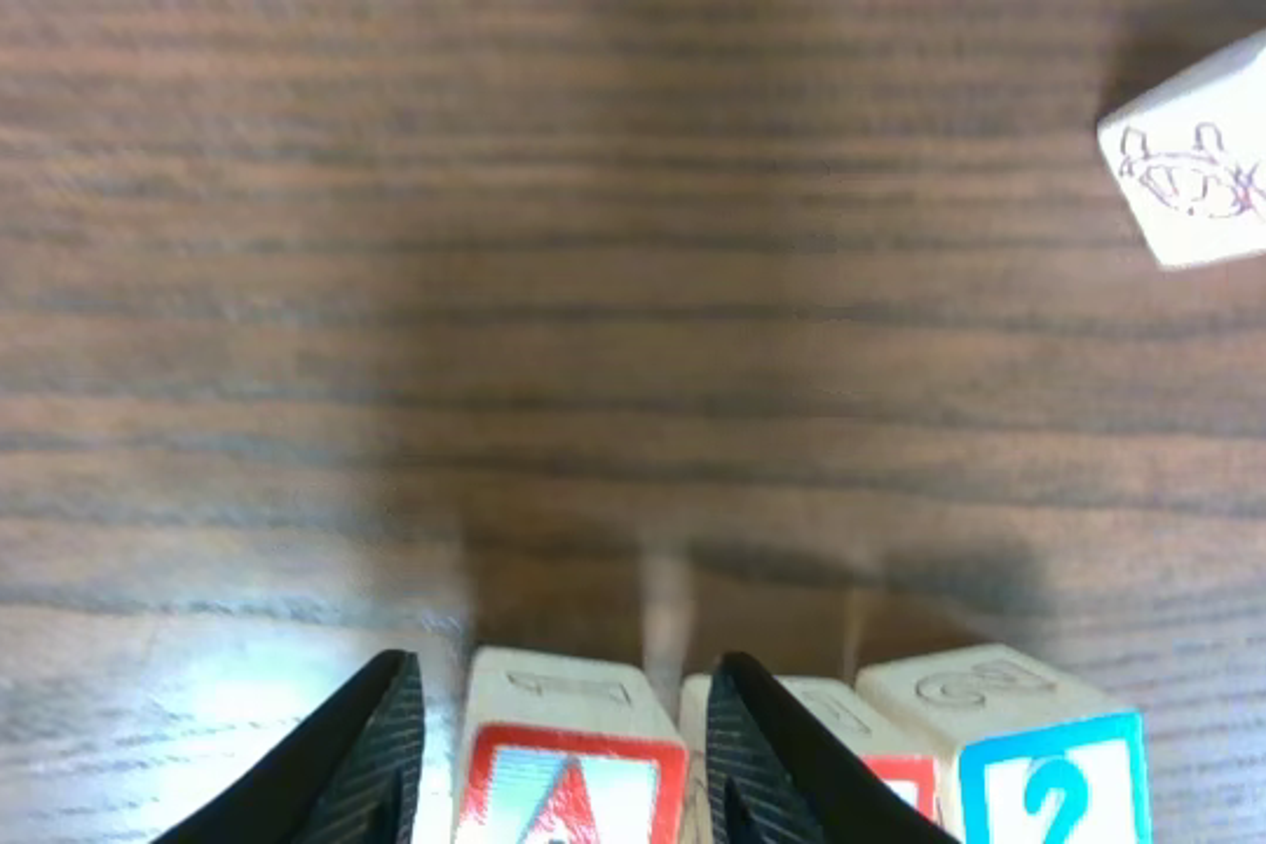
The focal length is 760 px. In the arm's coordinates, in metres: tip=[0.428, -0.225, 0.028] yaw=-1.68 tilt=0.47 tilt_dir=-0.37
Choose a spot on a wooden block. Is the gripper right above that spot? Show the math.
Wooden block: pixel (1201, 144)
Going straight down, the gripper lands at: (525, 619)
Error right in the picture ≈ 0.108 m
Error up in the picture ≈ 0.081 m
Picture right, in the arm's axes = (cos(yaw), sin(yaw)) = (cos(-1.68), sin(-1.68)) = (-0.109, -0.994)
Picture up, in the arm's axes = (-sin(yaw), cos(yaw)) = (0.994, -0.109)
Move = error right × picture right + error up × picture up = 0.108 × (-0.109, -0.994) + 0.081 × (0.994, -0.109) = (0.069, -0.116) m
Target = tip + move = (0.428, -0.225) + (0.069, -0.116) = (0.497, -0.341) m
Distance to move = √(0.069² + (-0.116)²) = 0.135 m
Lined up (within 0.02 m)? 0.135 ≥ 0.02, so no
